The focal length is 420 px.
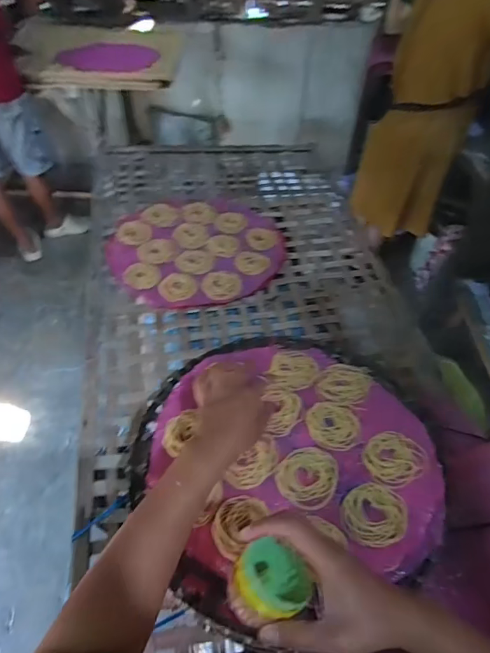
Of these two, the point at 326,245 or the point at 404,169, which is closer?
the point at 326,245

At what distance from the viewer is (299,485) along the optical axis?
50.2 cm

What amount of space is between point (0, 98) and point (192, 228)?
1443 mm

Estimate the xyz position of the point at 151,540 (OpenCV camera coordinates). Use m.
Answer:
(-0.083, 0.191, 0.352)

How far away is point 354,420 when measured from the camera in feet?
1.875

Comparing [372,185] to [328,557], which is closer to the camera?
[328,557]

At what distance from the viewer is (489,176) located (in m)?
1.618

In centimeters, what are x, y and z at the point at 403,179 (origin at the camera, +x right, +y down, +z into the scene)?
(66.1, -59.9, 184.4)

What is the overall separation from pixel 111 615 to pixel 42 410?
153.6 cm

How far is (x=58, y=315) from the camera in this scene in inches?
79.81

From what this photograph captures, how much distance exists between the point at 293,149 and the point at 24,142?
4.433 feet

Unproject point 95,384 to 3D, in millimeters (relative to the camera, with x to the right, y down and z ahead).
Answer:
(-241, 97, 673)

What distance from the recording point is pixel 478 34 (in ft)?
5.209

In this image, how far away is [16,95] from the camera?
190.0cm

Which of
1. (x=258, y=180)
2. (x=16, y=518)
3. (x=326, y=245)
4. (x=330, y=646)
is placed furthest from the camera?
(x=16, y=518)

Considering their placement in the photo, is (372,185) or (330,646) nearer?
(330,646)

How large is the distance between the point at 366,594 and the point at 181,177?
1.076 m

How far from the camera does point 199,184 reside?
1124 millimetres

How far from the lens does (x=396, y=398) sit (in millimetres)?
594

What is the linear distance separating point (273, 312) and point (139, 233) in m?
0.347

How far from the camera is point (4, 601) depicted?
48.40 inches

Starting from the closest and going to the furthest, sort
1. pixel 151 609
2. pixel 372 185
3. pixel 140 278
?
pixel 151 609 < pixel 140 278 < pixel 372 185

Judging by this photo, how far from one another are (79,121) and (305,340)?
72.62 inches
